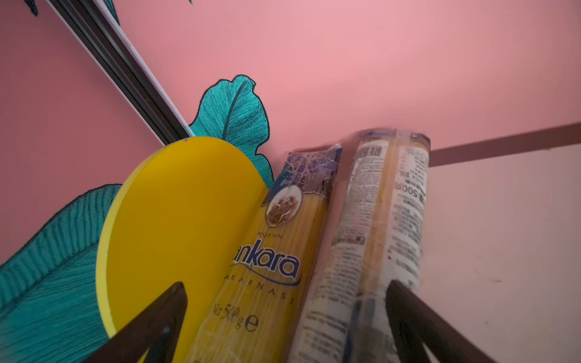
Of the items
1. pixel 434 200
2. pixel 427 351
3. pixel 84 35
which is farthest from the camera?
pixel 84 35

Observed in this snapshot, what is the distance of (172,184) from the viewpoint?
16.3 cm

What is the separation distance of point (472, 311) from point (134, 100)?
418mm

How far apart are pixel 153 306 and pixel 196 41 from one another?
287 mm

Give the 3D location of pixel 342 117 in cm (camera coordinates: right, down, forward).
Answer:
(7.8, -7.5, 27.6)

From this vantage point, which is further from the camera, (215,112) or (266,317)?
(215,112)

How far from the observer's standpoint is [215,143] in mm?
210

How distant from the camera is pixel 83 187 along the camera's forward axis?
0.244 m

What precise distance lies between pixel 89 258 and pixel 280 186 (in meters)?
0.236

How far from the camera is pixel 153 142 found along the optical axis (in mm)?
330

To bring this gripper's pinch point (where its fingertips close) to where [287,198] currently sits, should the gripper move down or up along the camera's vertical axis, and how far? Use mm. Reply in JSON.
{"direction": "up", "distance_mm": 27}

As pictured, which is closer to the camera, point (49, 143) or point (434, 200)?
point (434, 200)

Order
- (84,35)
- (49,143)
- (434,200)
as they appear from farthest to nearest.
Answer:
(84,35)
(49,143)
(434,200)

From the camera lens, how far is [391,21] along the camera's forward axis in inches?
8.06

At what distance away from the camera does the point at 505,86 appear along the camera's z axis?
0.213 metres

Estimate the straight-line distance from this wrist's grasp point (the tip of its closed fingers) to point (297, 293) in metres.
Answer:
0.067

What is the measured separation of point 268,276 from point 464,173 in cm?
19.3

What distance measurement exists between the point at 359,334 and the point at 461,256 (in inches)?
3.74

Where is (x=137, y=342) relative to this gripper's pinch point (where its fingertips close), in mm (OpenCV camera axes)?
(-47, 0, -30)

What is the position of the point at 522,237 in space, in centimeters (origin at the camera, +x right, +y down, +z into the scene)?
(15.8, 3.8, 13.5)

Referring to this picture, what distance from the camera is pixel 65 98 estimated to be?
242mm

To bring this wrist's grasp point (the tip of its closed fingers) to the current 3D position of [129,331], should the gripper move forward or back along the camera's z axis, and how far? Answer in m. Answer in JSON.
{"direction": "back", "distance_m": 0.030}

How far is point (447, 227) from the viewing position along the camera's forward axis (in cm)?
16.0

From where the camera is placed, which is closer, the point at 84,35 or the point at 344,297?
the point at 344,297

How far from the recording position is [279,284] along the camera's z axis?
0.510 ft

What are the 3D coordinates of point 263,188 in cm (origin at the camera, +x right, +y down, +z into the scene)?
(-2.9, 1.6, 27.1)

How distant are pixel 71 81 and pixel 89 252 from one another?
0.642 feet
